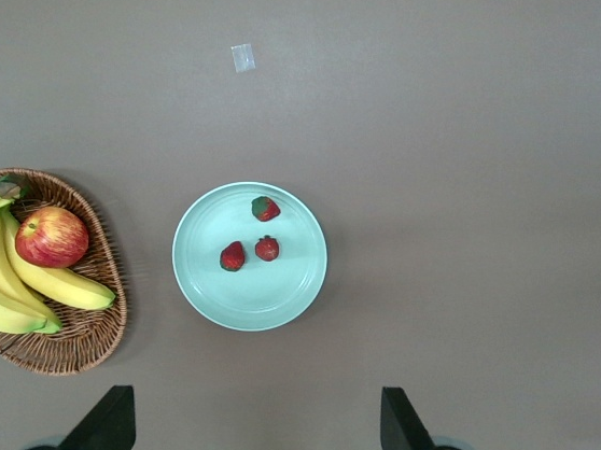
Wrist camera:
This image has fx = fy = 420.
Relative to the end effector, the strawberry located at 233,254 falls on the left.
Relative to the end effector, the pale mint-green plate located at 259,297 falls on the left.
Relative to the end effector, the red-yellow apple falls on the left.
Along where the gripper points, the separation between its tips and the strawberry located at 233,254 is 368 millimetres.
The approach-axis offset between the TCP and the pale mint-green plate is 400 millimetres.
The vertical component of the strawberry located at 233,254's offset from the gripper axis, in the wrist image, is 9 millimetres up.
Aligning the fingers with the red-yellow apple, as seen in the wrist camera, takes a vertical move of 36 millimetres up.
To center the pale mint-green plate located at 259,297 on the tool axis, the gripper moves 26 millimetres left and 54 millimetres down.
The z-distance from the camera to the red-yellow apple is 482 millimetres.
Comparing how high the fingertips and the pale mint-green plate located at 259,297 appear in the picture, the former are lower.
